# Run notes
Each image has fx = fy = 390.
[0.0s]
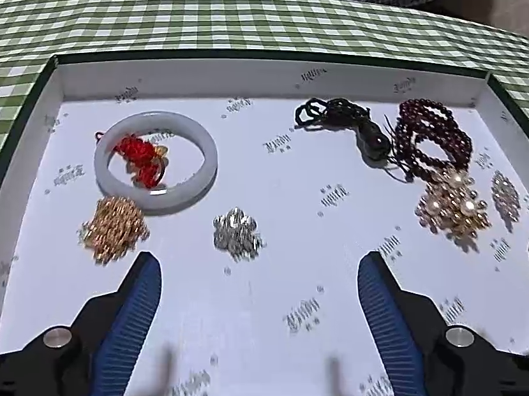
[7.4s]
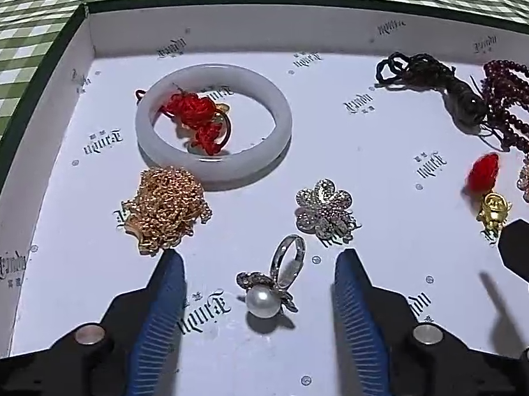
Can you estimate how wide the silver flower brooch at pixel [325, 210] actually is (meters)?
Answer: 0.022 m
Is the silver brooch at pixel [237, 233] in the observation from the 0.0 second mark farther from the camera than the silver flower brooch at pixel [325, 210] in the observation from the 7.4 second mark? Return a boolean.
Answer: true
